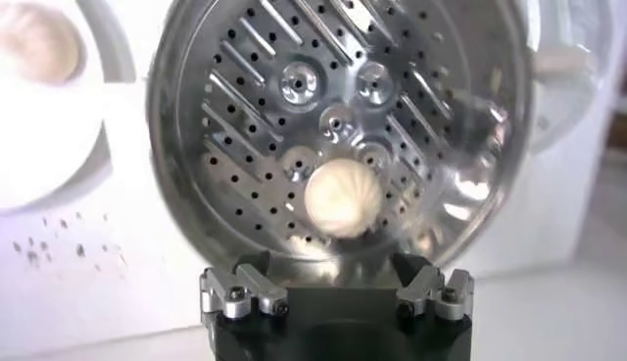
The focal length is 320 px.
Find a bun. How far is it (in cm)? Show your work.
Location: (341, 197)
Endpoints: (322, 232), (363, 163)
Size in the image = √((363 − 322)² + (232 − 163)²) = 80 px
Actual size ≈ 7.6 cm
Distance = focal length × actual size / size in the image = 320 × 7.6 / 80 = 30.4 cm
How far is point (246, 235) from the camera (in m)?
0.322
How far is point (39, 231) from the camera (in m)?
0.409
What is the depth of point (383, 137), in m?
0.319
